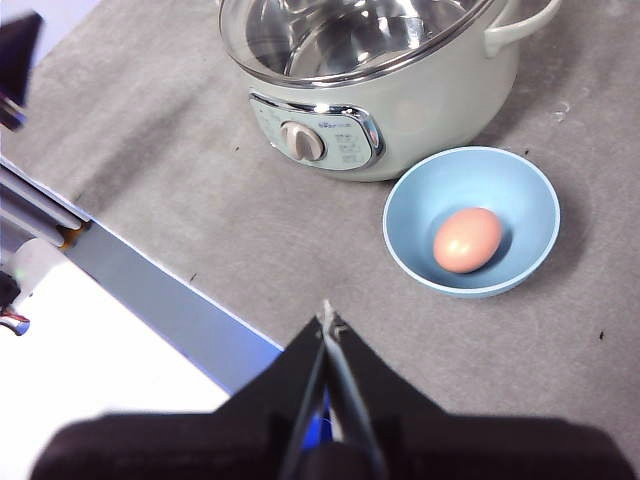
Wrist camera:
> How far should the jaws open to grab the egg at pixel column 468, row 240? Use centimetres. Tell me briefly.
It measures about 5.7 centimeters.
